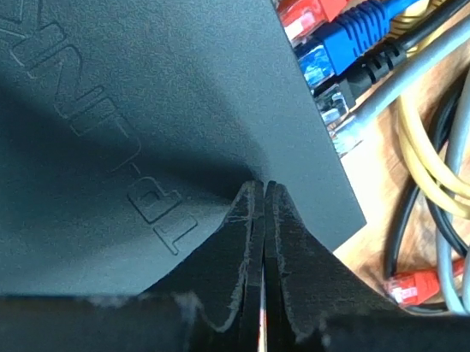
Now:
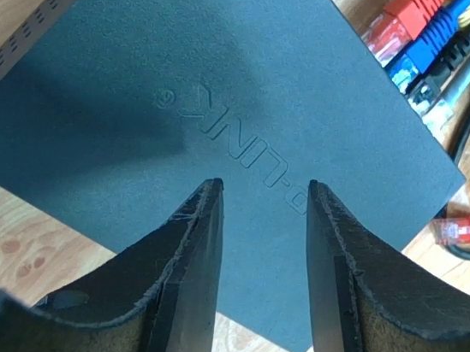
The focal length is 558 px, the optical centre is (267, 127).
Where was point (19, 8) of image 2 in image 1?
out of view
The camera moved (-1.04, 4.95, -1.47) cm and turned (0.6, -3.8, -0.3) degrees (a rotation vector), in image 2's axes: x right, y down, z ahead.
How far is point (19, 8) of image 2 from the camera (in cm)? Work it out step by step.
Same point in image 1: out of view, so can't triangulate
Depth by eye ≈ 15.1 cm
